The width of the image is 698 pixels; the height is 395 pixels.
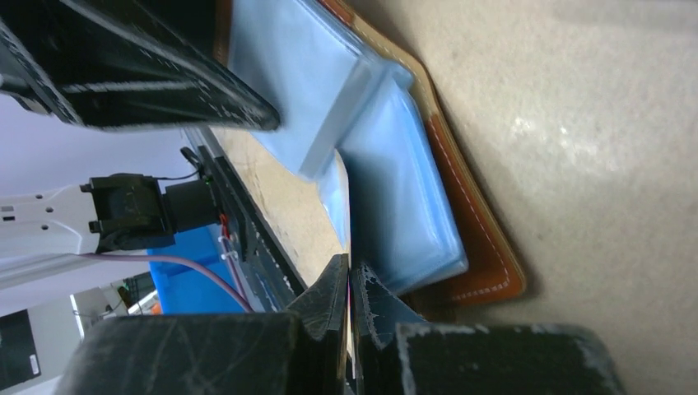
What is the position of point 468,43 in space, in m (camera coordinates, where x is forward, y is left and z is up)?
(0.098, -0.031, 0.044)

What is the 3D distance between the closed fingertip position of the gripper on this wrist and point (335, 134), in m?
0.055

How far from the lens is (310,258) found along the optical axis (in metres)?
0.261

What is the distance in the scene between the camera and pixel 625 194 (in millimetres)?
75

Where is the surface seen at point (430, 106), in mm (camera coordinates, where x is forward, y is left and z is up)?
(112, -23, 30)

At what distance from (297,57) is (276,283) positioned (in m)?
0.264

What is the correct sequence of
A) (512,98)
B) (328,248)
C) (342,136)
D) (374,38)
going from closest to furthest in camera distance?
(512,98) → (374,38) → (342,136) → (328,248)

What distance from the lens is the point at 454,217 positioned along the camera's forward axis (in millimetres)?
113

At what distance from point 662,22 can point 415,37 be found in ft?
0.218

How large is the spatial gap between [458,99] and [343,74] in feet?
0.134

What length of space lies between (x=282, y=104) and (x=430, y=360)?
14.5cm

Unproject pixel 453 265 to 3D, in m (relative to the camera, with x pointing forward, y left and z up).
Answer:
(0.106, -0.029, -0.019)

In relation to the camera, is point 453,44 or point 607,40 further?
point 453,44

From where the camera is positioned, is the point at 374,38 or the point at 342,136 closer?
the point at 374,38

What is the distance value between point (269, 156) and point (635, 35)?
0.813 ft

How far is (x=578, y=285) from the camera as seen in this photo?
8.9cm

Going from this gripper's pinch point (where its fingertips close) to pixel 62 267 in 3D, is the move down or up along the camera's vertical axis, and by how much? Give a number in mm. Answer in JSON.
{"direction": "down", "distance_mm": 99}

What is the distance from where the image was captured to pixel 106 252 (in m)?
0.411

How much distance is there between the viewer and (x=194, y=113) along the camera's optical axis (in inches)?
6.08

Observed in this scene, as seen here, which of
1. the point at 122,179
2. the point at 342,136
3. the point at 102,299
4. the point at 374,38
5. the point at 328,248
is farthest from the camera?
the point at 102,299

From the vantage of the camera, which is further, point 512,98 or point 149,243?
point 149,243

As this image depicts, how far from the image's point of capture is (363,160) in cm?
13.9

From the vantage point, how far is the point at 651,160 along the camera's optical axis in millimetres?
69

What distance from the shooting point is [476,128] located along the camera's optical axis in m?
0.104

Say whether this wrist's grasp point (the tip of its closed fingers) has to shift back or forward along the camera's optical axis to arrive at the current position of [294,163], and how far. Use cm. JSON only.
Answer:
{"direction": "forward", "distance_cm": 2.6}

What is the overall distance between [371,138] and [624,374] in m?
0.099

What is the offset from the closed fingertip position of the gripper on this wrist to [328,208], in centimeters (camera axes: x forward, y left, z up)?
(2.4, 1.1, 2.3)
